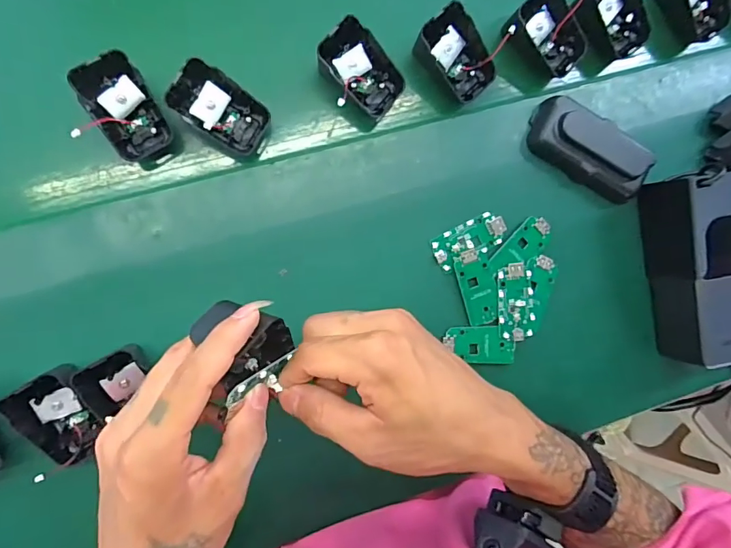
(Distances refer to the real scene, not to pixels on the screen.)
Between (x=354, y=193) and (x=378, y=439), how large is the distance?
20.3 centimetres

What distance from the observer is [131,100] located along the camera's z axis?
0.339 meters

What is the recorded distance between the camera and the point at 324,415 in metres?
0.242

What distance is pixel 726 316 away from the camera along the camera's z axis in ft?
1.224

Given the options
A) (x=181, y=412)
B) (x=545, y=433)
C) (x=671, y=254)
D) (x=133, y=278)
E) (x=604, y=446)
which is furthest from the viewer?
(x=604, y=446)

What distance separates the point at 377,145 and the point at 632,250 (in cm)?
24.5

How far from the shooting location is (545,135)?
1.241 feet

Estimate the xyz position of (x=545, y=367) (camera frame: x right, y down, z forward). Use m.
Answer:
(0.159, 0.083, 0.407)

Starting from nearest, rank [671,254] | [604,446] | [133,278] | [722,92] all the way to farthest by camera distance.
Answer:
[133,278], [671,254], [722,92], [604,446]

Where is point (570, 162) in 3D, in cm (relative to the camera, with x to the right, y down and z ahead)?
(17.1, -9.3, 38.7)

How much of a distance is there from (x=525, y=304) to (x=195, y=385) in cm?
28.0

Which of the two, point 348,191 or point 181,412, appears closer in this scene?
point 181,412

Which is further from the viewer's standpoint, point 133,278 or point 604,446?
point 604,446

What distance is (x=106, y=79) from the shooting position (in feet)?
1.073

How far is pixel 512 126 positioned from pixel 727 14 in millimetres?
225

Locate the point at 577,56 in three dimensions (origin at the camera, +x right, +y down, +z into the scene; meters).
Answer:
(0.181, -0.186, 0.394)

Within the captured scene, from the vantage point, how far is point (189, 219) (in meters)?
0.349

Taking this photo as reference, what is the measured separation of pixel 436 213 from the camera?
38.6cm

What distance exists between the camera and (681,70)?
1.389 feet

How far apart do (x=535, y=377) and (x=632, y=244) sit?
0.146 m

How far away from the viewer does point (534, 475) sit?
9.69 inches

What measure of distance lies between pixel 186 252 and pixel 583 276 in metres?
0.334

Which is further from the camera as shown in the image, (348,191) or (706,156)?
(706,156)
